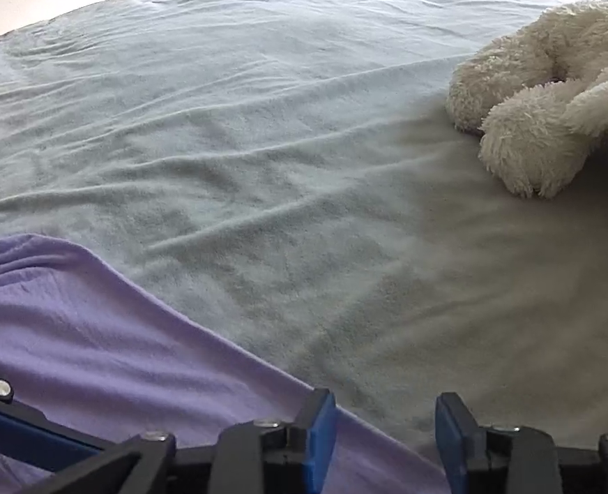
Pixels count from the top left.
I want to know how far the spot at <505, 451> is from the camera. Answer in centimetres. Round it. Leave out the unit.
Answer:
9
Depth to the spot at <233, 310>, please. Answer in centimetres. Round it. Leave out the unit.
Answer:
21
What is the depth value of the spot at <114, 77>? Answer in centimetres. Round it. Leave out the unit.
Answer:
48
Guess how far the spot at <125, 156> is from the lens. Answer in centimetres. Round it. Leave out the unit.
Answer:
33
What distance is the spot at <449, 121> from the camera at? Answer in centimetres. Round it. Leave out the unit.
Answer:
34
